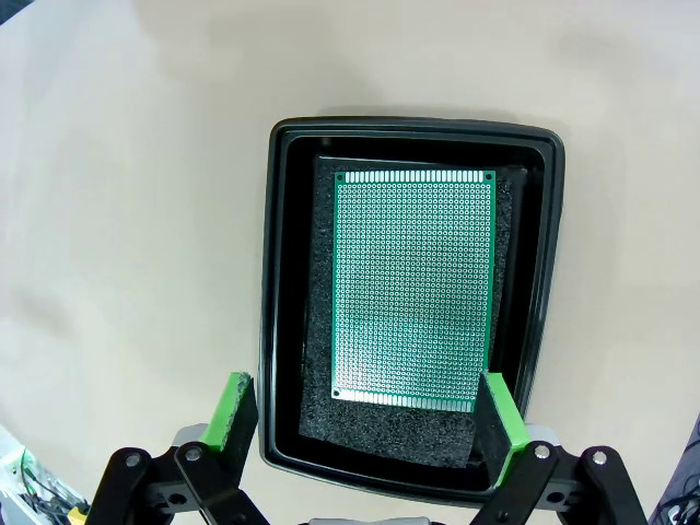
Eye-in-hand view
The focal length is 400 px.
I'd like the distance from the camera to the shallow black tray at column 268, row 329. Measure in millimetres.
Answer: about 198mm
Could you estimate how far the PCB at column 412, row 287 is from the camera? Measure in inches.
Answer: about 7.6in
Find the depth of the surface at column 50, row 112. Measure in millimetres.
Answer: about 285mm
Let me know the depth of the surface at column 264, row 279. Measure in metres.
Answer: about 0.196m
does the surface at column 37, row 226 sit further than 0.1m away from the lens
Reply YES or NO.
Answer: YES
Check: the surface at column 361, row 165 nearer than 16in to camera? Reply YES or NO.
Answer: YES
